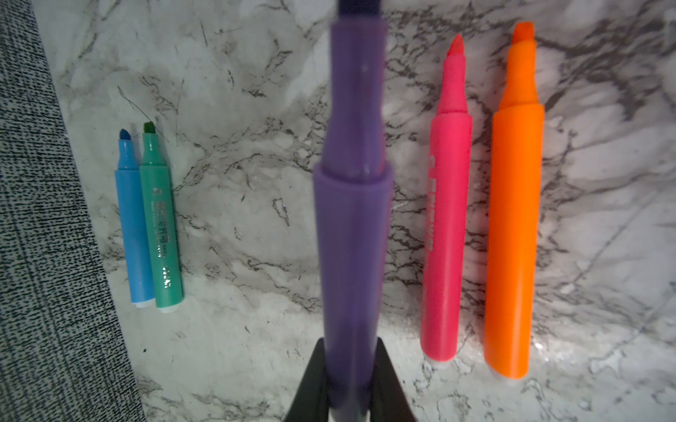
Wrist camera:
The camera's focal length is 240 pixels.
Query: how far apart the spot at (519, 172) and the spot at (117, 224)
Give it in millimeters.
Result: 279
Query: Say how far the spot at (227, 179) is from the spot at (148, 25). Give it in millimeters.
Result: 105
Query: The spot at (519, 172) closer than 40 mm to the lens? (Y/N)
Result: N
